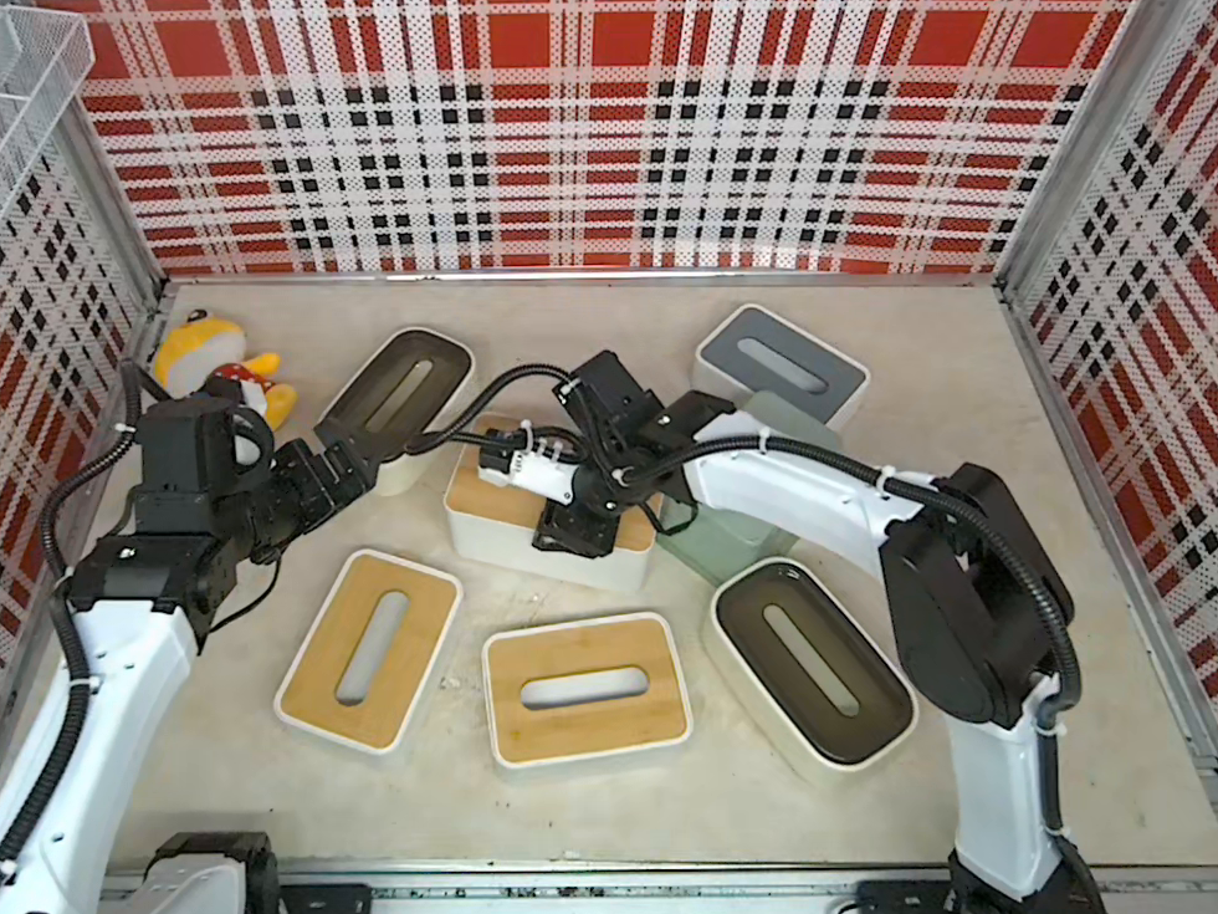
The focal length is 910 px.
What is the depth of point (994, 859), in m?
0.63
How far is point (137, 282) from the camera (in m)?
1.23
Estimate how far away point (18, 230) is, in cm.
98.0
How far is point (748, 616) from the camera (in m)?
0.86
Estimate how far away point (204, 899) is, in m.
0.59
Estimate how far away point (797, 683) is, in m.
0.82
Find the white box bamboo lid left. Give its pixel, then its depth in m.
(361, 675), 0.886 m
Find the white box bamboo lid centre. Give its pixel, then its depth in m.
(617, 684), 0.862 m
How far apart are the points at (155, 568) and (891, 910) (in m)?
0.65
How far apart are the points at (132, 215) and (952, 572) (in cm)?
106.3
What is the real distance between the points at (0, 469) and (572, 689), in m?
0.63
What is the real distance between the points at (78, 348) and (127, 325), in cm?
13.6
